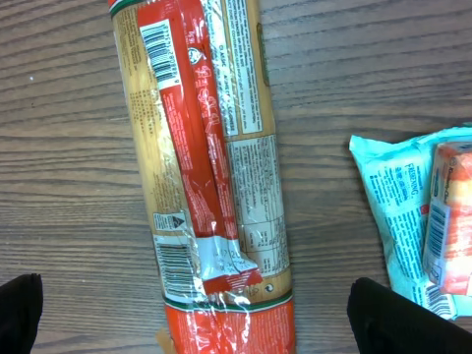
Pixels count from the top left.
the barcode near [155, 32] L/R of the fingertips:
left
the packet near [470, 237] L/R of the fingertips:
right
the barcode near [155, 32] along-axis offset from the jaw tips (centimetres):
10.4
